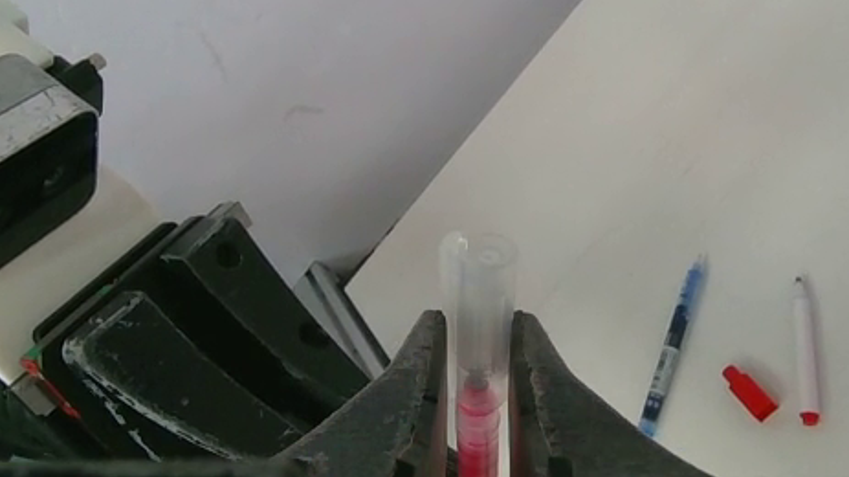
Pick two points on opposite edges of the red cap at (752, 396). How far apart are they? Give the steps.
Real size ≈ 3.4 cm
Endpoints: (725, 369), (769, 413)
Apparent size = √((769 − 725)² + (413 − 369)²) = 62 px
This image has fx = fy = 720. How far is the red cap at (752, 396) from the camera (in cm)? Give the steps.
Depth = focal length × real size / apparent size = 720 × 3.4 / 62 = 39.5 cm
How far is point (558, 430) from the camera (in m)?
0.087
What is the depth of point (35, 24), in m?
0.557
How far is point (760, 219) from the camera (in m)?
0.451
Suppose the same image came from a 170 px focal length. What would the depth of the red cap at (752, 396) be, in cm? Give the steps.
Depth = focal length × real size / apparent size = 170 × 3.4 / 62 = 9.3 cm
